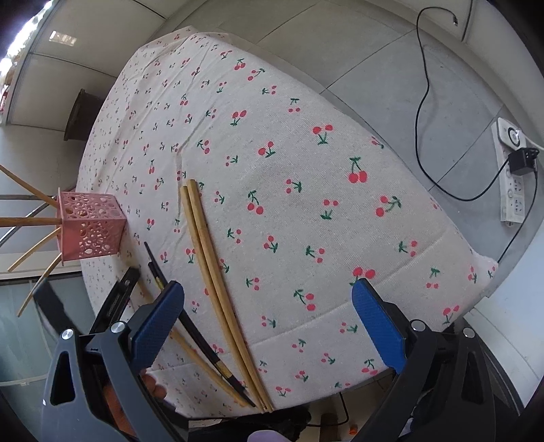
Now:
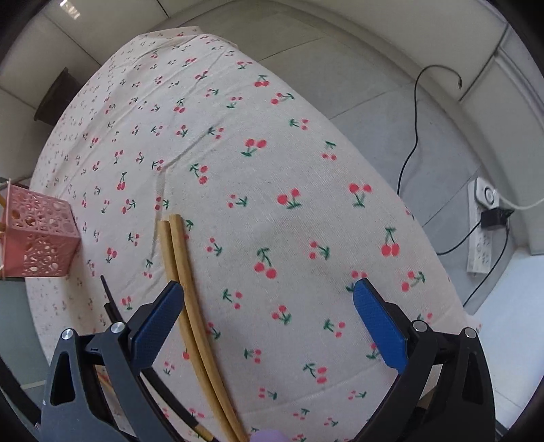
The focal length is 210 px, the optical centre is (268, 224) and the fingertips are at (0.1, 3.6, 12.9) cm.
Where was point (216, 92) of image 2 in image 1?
[207, 82]
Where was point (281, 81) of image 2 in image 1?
[256, 59]
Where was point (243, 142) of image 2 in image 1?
[230, 115]
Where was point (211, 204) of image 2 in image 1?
[214, 167]
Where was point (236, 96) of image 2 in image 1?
[222, 81]
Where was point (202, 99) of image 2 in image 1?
[199, 90]
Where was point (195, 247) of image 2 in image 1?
[206, 200]
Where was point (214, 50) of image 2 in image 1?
[202, 47]
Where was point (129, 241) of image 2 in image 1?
[162, 209]
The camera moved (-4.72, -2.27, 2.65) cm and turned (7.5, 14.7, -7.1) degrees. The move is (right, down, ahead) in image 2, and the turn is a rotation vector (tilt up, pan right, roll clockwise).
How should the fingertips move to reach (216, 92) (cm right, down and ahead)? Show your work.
In image 1: (207, 82)
Lens distortion: large, but it mostly cancels out here
Without the rotation = (207, 82) rotated by (-7.5, -14.7, 7.1) degrees = (168, 98)
Parallax in x = 168 - 216 = -48 px
Pixels from centre = 168 - 268 = -100 px
Depth = (focal length * move right - pixels from centre * move ahead) / parallax = (210 * (-4.72) - (-100) * 2.65) / (-48) = (-991.2 - (-265)) / (-48) = -726.2 / (-48) = 15.1 cm
Right of the camera: about -4.5 cm
Down from the camera: about -11.4 cm
Offset = (right, down, depth) - fingertips = (-4.5, -11.4, 15.1) - (0.1, 3.6, 12.9) = (-4.6, -15.0, 2.2) cm
Would closing now pinch that exact spot? no
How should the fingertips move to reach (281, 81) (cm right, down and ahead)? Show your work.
In image 1: (256, 59)
Lens distortion: large, but it mostly cancels out here
Without the rotation = (256, 59) rotated by (-7.5, -14.7, 7.1) degrees = (222, 91)
Parallax in x = 222 - 281 = -59 px
Pixels from centre = 222 - 268 = -46 px
Depth = (focal length * move right - pixels from centre * move ahead) / parallax = (210 * (-4.72) - (-46) * 2.65) / (-59) = (-991.2 - (-121.9)) / (-59) = -869.3 / (-59) = 14.7 cm
Right of the camera: about 1.1 cm
Down from the camera: about -12.1 cm
Offset = (right, down, depth) - fingertips = (1.1, -12.1, 14.7) - (0.1, 3.6, 12.9) = (1.0, -15.7, 1.8) cm
Would closing now pinch that exact spot? no
